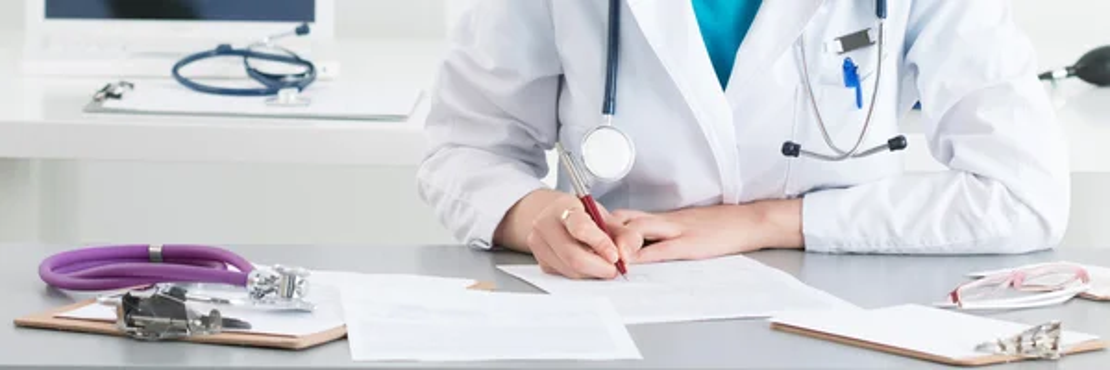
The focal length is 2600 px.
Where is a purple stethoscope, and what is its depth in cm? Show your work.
Position in the image: (174, 272)
Edges: (43, 261), (306, 282)
Size in the image = sqrt((306 - 43)**2 + (282 - 261)**2) = 264 px
Physical size ~ 22.1 cm
Distance from the camera = focal length * physical size / size in the image = 2600 * 22.1 / 264 = 217.7 cm
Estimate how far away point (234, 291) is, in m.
2.15
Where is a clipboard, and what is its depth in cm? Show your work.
Position in the image: (219, 337)
Edges: (15, 322), (493, 289)
Size in the image = sqrt((493 - 15)**2 + (322 - 289)**2) = 479 px
Physical size ~ 37.7 cm
Distance from the camera = focal length * physical size / size in the image = 2600 * 37.7 / 479 = 204.6 cm
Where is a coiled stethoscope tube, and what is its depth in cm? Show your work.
Position in the image: (254, 73)
Edges: (172, 73), (313, 63)
Size in the image = sqrt((313 - 172)**2 + (73 - 63)**2) = 141 px
Physical size ~ 19.9 cm
Distance from the camera = focal length * physical size / size in the image = 2600 * 19.9 / 141 = 367.0 cm
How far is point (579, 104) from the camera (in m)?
2.69
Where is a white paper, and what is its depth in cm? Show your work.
Position in the image: (317, 295)
Edges: (65, 317), (472, 283)
Size in the image = sqrt((472 - 65)**2 + (317 - 283)**2) = 408 px
Physical size ~ 33.4 cm
Distance from the camera = focal length * physical size / size in the image = 2600 * 33.4 / 408 = 212.8 cm
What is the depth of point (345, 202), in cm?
485.2
